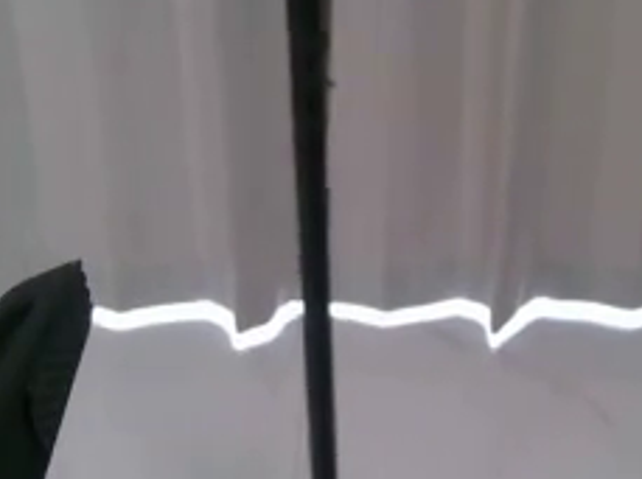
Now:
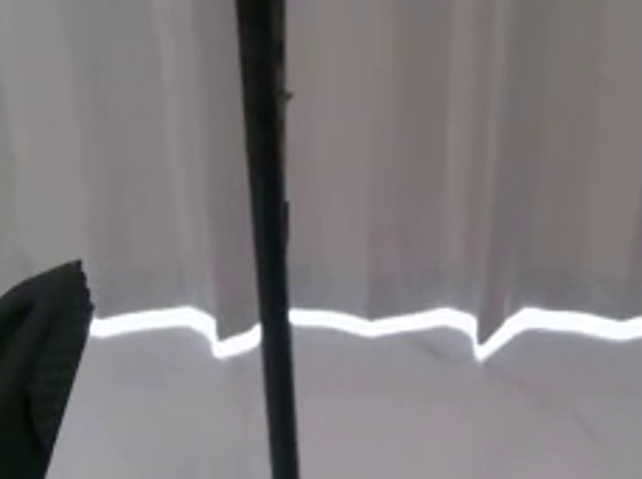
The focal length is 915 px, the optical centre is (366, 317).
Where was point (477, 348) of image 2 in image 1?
[491, 337]
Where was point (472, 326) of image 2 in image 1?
[485, 316]
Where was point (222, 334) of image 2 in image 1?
[241, 327]
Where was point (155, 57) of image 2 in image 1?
[175, 54]
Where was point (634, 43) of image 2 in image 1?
out of view
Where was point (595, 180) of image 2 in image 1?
[605, 172]
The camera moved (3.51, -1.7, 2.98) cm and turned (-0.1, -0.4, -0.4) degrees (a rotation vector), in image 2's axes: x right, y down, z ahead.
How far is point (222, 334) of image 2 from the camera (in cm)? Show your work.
Same point in image 1: (241, 327)
Lens distortion: small
Corrected for the turn = (241, 327) rotated by (0.1, 0.4, 0.4) degrees = (247, 325)
Parallax in x = 247 - 222 = 25 px
Pixels from centre = 247 - 366 = -119 px
Depth = (focal length * move right - pixels from centre * move ahead) / parallax = (915 * 3.51 - (-119) * 2.98) / 25 = (3211.65 - (-354.62)) / 25 = 3566.27 / 25 = 142.7 cm
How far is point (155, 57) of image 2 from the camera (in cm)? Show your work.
Same point in image 1: (175, 54)
Lens distortion: small
Corrected for the turn = (175, 54) rotated by (0.1, 0.4, 0.4) degrees = (183, 51)
Parallax in x = 183 - 155 = 28 px
Pixels from centre = 183 - 366 = -183 px
Depth = (focal length * move right - pixels from centre * move ahead) / parallax = (915 * 3.51 - (-183) * 2.98) / 28 = (3211.65 - (-545.34)) / 28 = 3756.99 / 28 = 134.2 cm
